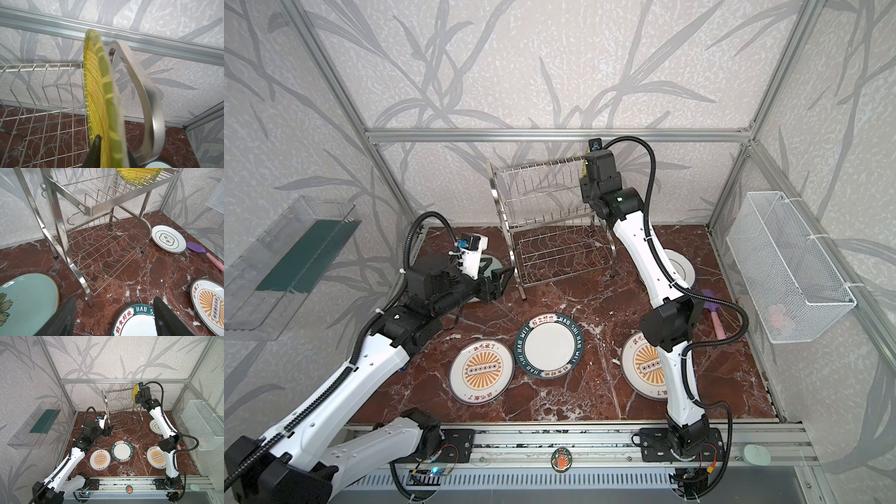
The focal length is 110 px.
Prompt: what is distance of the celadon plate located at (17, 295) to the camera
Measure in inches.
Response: 13

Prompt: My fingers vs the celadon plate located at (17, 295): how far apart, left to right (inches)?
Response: left: 12

